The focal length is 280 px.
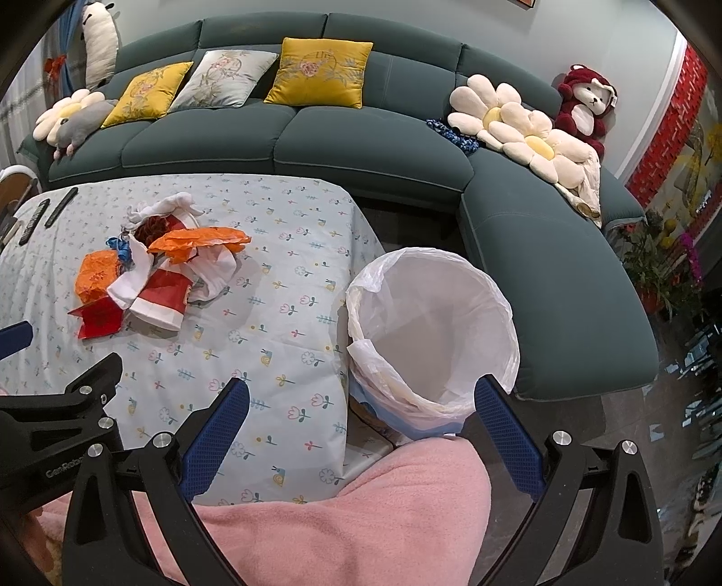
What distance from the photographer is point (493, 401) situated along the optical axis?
0.098m

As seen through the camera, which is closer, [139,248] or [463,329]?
[139,248]

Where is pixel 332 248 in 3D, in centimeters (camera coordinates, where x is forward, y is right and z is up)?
(43.4, -4.7, 8.7)

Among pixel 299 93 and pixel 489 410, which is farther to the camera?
pixel 299 93

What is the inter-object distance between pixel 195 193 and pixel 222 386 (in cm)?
41.0

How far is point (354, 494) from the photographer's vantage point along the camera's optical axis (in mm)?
217

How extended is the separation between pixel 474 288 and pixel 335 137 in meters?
0.715

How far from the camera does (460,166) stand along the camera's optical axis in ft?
2.900

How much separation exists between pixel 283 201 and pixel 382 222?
77.2cm

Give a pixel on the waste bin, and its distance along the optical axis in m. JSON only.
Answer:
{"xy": [432, 333], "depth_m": 0.537}

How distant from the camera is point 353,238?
47.2 cm

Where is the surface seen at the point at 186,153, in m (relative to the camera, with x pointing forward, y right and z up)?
(0.758, -0.638, 0.542)

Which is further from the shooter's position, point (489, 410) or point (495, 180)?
point (495, 180)

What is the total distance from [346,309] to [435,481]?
0.240m

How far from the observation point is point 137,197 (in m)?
0.438

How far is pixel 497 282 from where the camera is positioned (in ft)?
2.134

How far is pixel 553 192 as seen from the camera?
0.884 m

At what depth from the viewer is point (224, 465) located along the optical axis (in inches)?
9.16
